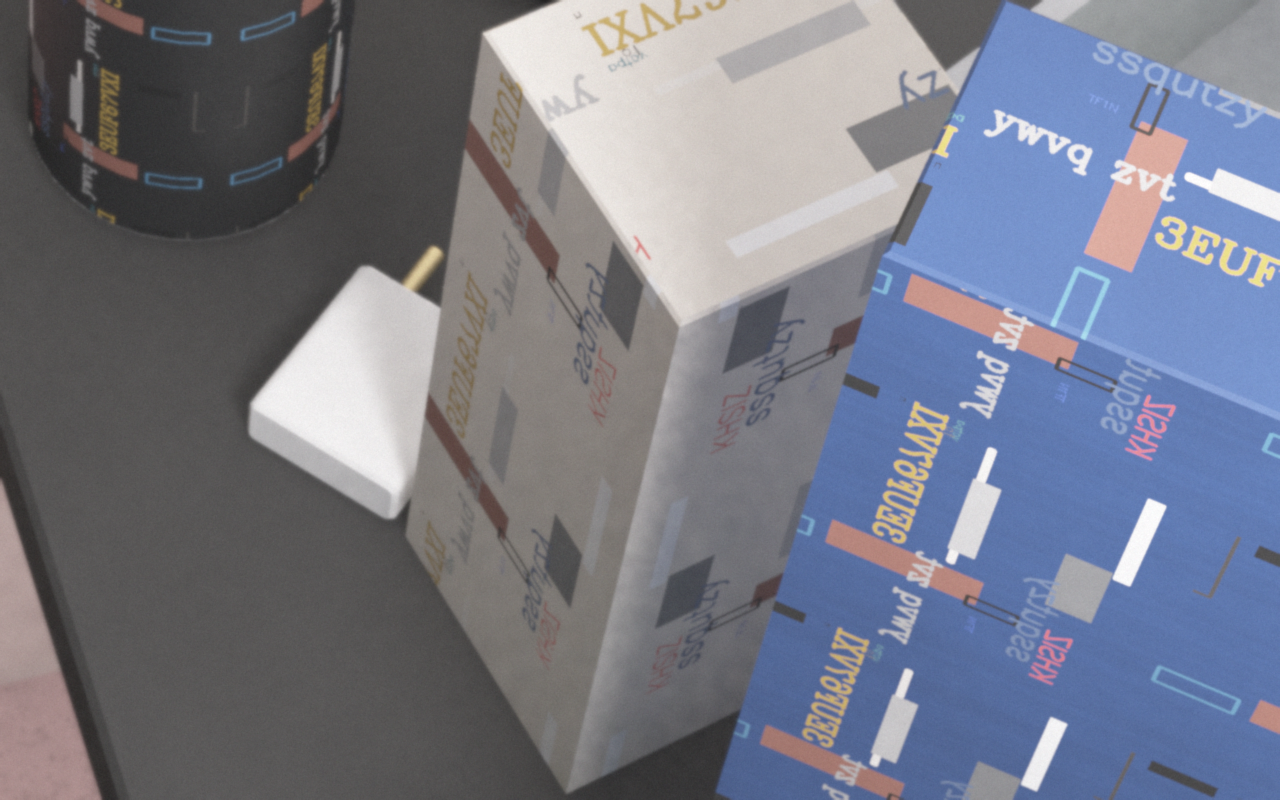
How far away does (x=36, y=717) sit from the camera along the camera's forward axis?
1.811 m

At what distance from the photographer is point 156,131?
977mm

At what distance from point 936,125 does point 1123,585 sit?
14.7 centimetres

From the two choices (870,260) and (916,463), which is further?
(870,260)

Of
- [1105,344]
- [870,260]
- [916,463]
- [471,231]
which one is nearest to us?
[1105,344]

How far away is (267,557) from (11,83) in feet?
0.461

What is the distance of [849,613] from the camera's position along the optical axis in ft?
2.428

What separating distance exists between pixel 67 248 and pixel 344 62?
0.079 meters

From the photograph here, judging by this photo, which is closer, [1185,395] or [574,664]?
[1185,395]

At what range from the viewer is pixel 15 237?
1015 mm

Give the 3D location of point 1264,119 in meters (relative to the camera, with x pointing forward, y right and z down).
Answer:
(0.674, 0.096, -0.043)

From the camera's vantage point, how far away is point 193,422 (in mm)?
995

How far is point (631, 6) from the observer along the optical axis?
2.708ft

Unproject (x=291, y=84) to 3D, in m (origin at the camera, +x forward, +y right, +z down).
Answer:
(0.975, -0.078, -0.070)

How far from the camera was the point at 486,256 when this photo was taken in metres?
0.866

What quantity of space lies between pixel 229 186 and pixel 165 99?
0.126 ft

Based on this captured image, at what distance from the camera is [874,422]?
2.264 feet
